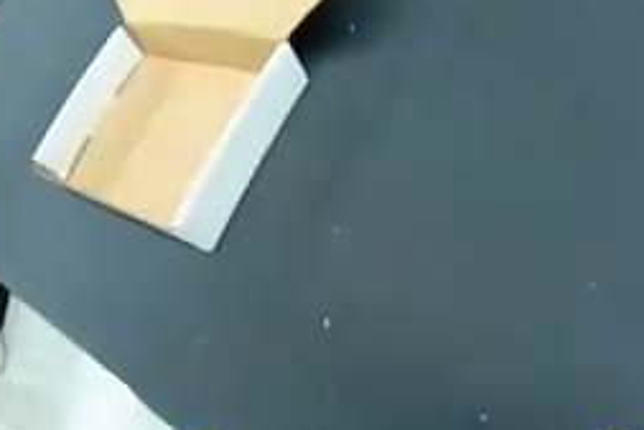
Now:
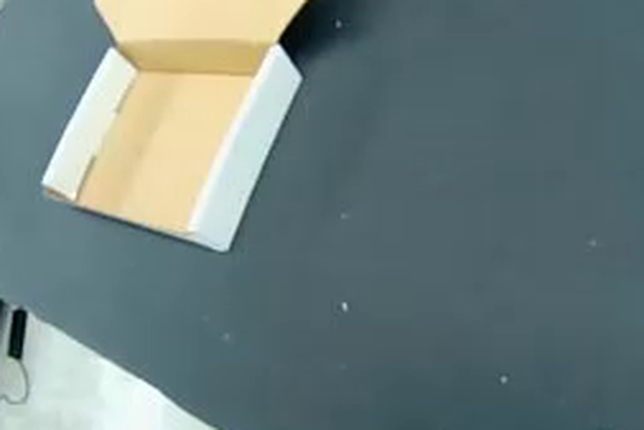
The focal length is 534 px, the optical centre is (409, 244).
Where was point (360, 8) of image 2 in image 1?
[376, 12]
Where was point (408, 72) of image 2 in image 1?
[418, 86]
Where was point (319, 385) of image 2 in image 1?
[292, 402]
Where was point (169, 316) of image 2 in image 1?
[146, 312]
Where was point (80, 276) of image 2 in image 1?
[61, 258]
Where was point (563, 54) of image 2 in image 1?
[581, 84]
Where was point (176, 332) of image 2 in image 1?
[152, 328]
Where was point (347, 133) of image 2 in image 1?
[348, 143]
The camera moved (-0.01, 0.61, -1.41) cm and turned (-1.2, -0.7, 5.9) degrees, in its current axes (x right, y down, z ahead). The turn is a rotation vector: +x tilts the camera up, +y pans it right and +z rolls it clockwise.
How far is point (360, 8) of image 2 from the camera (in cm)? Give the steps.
Match in image 1: (376, 12)
Lens distortion: too large to triangulate
Estimated depth ≈ 38.6 cm
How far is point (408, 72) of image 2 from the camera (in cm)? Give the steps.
Match in image 1: (418, 86)
Lens distortion: small
With the camera's turn undone = (418, 86) rotated by (1.2, 0.7, -5.9) degrees = (408, 73)
Disparity in y = 73 - 72 = 1 px, too small to triangulate
Estimated depth ≈ 35.3 cm
